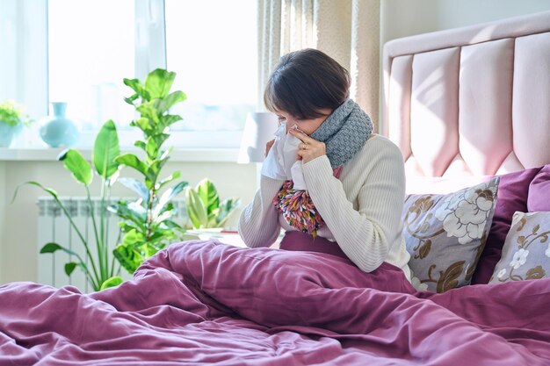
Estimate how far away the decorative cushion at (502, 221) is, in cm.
210.0
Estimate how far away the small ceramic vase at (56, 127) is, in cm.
388.1
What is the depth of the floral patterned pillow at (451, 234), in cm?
196.9
